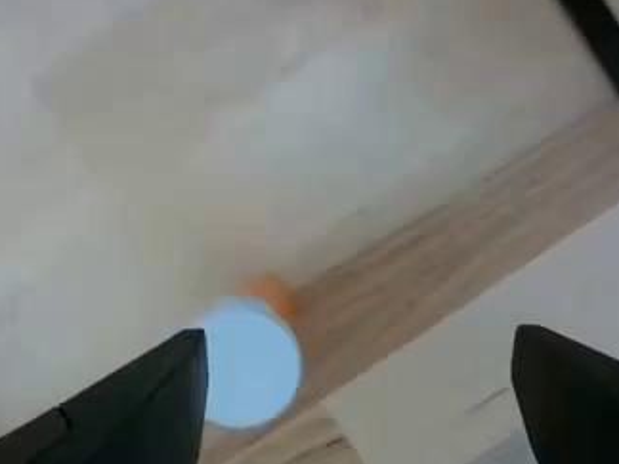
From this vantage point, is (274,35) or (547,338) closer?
(547,338)

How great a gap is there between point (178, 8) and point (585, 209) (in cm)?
13.8

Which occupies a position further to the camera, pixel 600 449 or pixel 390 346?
pixel 390 346

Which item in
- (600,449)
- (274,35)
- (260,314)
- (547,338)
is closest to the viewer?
(600,449)

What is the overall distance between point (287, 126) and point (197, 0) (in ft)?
0.151

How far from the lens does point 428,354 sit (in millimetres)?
196

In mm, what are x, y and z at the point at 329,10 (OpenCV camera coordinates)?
(6, -66, 186)

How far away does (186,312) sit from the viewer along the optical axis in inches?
7.62

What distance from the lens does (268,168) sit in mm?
190

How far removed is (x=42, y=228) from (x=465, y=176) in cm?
13.2

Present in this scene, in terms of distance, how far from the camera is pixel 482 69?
18.8 cm

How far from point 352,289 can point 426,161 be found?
1.79 inches

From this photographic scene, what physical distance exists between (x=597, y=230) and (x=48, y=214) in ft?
0.559

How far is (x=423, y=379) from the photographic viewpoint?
196 mm

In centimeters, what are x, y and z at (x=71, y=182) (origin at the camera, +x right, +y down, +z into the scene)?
(-7.3, -1.5, 19.0)

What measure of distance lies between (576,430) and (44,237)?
162mm

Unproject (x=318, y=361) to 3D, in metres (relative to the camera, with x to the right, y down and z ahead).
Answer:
(0.003, 0.041, 0.195)

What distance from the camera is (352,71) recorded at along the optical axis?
0.617 ft

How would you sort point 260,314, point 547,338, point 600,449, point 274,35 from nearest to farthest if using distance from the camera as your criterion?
point 600,449 < point 547,338 < point 260,314 < point 274,35

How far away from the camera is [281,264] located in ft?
0.632

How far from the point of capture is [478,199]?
19.2 cm

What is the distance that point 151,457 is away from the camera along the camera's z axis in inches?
3.03

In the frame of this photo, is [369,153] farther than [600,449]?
Yes
